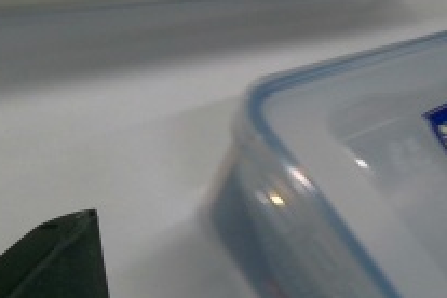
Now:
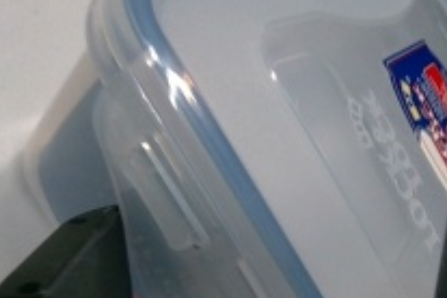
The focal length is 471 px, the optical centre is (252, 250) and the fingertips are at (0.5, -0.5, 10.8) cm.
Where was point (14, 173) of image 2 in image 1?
[195, 220]
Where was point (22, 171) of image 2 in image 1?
[200, 219]
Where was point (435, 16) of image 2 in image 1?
out of view
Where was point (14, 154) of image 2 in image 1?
[195, 208]
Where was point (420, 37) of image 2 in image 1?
out of view
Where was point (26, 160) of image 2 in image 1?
[202, 212]
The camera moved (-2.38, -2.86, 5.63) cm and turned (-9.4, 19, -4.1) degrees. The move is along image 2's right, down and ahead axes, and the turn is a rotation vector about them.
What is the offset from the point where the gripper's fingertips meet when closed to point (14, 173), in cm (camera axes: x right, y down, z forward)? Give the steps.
Match in image 1: (195, 220)
Lens distortion: small
With the camera's turn undone = (195, 220) rotated by (9.4, -19, 4.1) degrees = (25, 122)
Parallax in y = 122 − 173 = -51 px
Pixels from centre = 122 − 250 = -128 px
Depth = (focal length × move down − pixels from centre × move ahead) / parallax = (471 × (-2.86) − (-128) × 5.63) / (-51) = (-1347.06 − (-720.64)) / (-51) = -626.42 / (-51) = 12.3 cm
Right of the camera = (x − centre x) × depth / focal length = (14 − 252) × 12.3 / 471 = -6.2 cm
Down from the camera = (y − centre y) × depth / focal length = (173 − 250) × 12.3 / 471 = -2.0 cm
From the fingertips = (right, down, depth) − fingertips = (-6.2, -2.0, 12.3) − (0.5, -0.5, 10.8) = (-6.7, -1.5, 1.5) cm
Between the fingers? no
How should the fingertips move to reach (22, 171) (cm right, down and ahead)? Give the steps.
Match in image 1: (200, 219)
Lens distortion: small
With the camera's turn undone = (200, 219) rotated by (9.4, -19, 4.1) degrees = (31, 122)
Parallax in y = 122 − 171 = -49 px
Pixels from centre = 122 − 250 = -128 px
Depth = (focal length × move down − pixels from centre × move ahead) / parallax = (471 × (-2.86) − (-128) × 5.63) / (-49) = (-1347.06 − (-720.64)) / (-49) = -626.42 / (-49) = 12.8 cm
Right of the camera = (x − centre x) × depth / focal length = (22 − 252) × 12.8 / 471 = -6.3 cm
Down from the camera = (y − centre y) × depth / focal length = (171 − 250) × 12.8 / 471 = -2.1 cm
From the fingertips = (right, down, depth) − fingertips = (-6.3, -2.1, 12.8) − (0.5, -0.5, 10.8) = (-6.8, -1.6, 2.0) cm
Between the fingers? no
